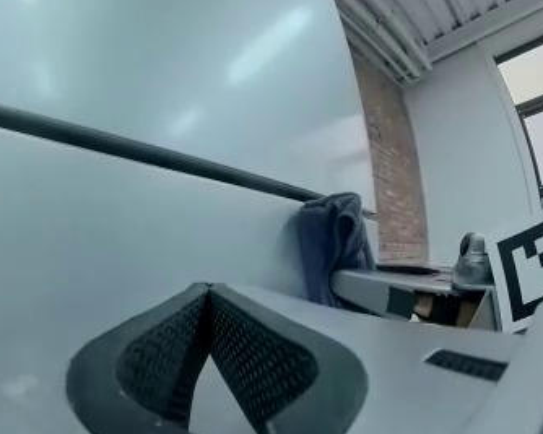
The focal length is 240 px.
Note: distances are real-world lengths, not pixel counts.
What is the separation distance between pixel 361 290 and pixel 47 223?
0.749 feet

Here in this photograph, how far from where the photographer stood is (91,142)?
0.390 ft

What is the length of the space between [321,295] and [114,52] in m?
0.27

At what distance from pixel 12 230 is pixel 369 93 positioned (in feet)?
7.97

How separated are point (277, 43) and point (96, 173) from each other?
0.26m

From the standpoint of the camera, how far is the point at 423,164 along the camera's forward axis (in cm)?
265.5

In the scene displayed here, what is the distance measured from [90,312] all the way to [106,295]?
0.01m

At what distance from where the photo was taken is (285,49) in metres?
0.27

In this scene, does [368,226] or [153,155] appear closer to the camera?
[153,155]

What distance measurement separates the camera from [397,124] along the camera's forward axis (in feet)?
7.77

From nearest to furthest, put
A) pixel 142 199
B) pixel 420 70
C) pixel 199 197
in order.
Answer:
pixel 142 199, pixel 199 197, pixel 420 70

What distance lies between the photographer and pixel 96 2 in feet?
0.37

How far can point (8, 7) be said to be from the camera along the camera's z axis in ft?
0.22

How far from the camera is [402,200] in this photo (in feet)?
6.94

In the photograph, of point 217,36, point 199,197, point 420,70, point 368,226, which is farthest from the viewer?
point 420,70

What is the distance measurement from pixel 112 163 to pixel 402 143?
106.94 inches

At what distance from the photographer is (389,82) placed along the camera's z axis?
8.252 ft

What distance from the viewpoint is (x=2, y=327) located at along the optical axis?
8.2 centimetres

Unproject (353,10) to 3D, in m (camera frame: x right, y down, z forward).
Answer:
(0.788, -1.632, 1.632)

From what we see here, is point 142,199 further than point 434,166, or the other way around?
point 434,166

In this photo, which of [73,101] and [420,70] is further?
[420,70]

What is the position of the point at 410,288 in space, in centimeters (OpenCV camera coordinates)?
(10.3, 5.5, 18.3)

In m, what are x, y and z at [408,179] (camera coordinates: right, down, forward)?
(1.319, -0.309, 2.315)
